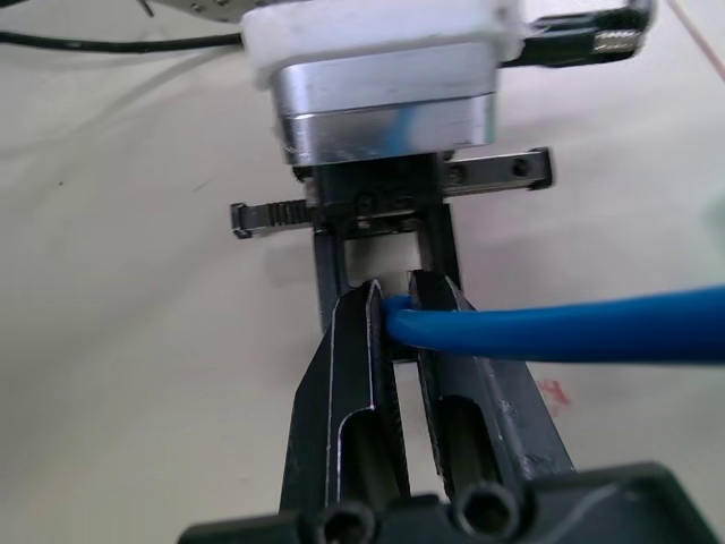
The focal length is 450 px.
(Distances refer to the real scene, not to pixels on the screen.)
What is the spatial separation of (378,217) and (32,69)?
0.751 feet

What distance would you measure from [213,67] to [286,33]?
0.177 m

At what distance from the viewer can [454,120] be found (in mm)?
92

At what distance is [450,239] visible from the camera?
131 mm

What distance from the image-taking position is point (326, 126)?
0.299 feet

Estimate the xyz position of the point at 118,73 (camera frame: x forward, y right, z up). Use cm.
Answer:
(23.5, -12.7, 10.6)

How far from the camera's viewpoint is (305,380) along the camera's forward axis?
0.073m

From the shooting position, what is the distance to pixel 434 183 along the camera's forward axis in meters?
0.121

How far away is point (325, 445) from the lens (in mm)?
62

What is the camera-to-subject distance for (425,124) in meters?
0.092

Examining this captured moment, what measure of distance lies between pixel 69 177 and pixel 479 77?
0.208 meters

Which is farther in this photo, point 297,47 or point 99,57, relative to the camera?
point 99,57

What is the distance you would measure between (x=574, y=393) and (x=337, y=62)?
145mm

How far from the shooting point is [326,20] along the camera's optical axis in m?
0.081

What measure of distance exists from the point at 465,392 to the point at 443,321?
0.011 m

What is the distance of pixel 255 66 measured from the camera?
0.085 m

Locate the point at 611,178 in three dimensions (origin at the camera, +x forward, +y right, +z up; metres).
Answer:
(0.197, 0.113, 0.041)

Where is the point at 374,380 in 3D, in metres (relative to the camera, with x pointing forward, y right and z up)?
(0.069, 0.003, -0.017)

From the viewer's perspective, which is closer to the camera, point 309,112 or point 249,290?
point 309,112

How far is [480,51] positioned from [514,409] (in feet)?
0.212

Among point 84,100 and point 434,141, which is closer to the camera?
point 434,141
